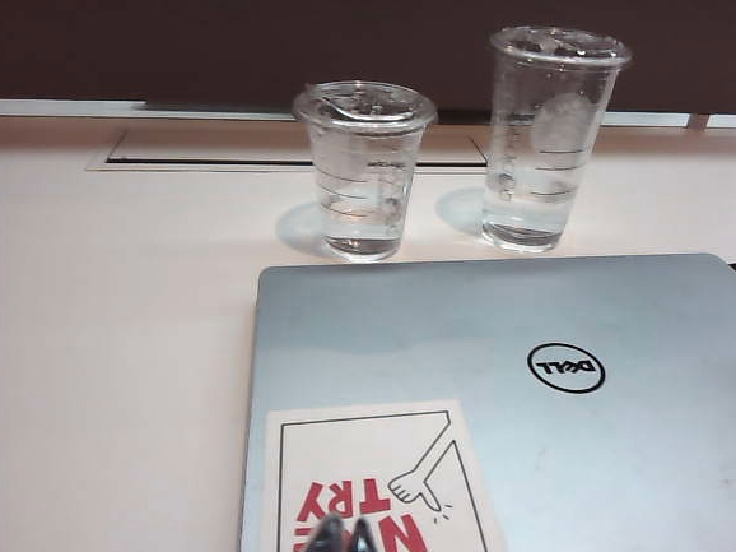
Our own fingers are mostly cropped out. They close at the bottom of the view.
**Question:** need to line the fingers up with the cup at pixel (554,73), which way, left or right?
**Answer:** Right, that's it.

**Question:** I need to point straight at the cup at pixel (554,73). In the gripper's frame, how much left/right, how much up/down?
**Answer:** Move the gripper 104 mm right and 30 mm up.

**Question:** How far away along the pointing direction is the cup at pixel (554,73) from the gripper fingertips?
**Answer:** 337 mm in the pointing direction.

